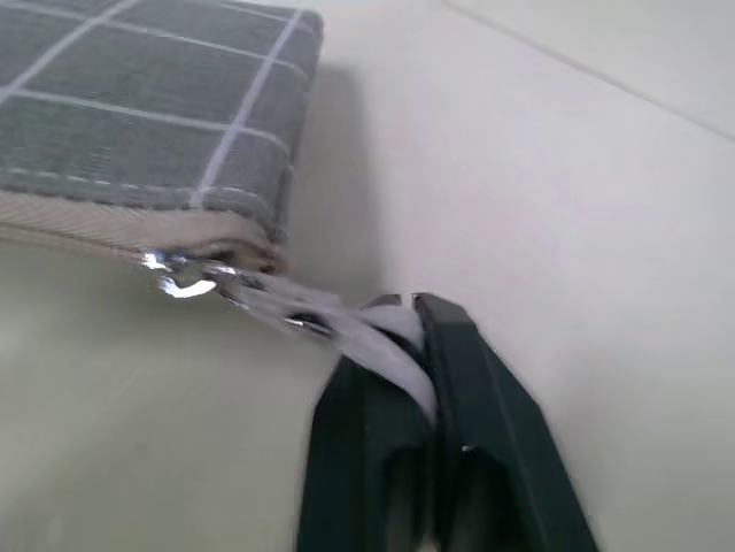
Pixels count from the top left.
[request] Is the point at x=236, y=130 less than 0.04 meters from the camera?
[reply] Nope.
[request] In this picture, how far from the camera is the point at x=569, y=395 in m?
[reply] 0.105 meters.
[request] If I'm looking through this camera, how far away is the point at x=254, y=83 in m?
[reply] 0.112 meters.
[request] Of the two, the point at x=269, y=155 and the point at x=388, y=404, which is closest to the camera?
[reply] The point at x=388, y=404.
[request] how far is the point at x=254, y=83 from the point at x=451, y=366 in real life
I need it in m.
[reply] 0.086 meters.
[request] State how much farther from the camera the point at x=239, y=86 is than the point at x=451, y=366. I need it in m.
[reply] 0.043 meters.
